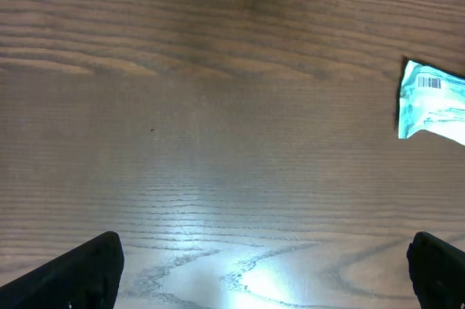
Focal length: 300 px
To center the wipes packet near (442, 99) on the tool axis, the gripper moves 20.9 cm to the right and 3.1 cm down.
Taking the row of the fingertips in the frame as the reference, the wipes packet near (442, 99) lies above it.
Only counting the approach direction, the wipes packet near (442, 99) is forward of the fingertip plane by 26.3 cm.
